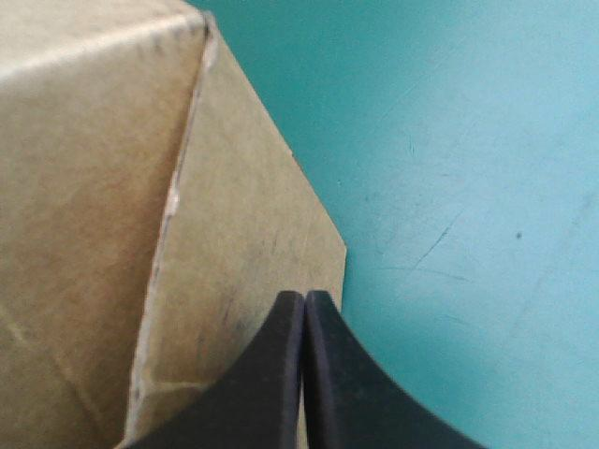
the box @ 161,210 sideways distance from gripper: 30 mm left
